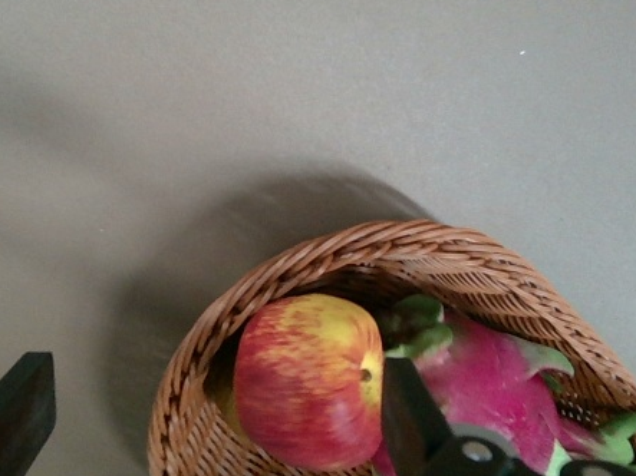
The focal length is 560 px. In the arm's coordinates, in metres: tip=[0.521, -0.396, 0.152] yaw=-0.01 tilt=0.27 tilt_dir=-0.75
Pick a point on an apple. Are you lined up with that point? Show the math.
Apple: at (309, 367)
Spot straight below the gripper: (180, 219)
Gap right in the picture ≈ 0.040 m
Gap up in the picture ≈ -0.027 m
Picture right, in the arm's axes = (cos(yaw), sin(yaw)) = (cos(-0.01), sin(-0.01)) = (1.000, -0.010)
Picture up, in the arm's axes = (-sin(yaw), cos(yaw)) = (0.010, 1.000)
Move = gap right × picture right + gap up × picture up = 0.040 × (1.000, -0.010) + (-0.027) × (0.010, 1.000) = (0.040, -0.027) m
Target = tip + move = (0.521, -0.396) + (0.040, -0.027) = (0.561, -0.423) m
Length of the move = √(0.040² + (-0.027)²) = 0.048 m
Lined up (within 0.02 m)? 0.048 ≥ 0.02, so no
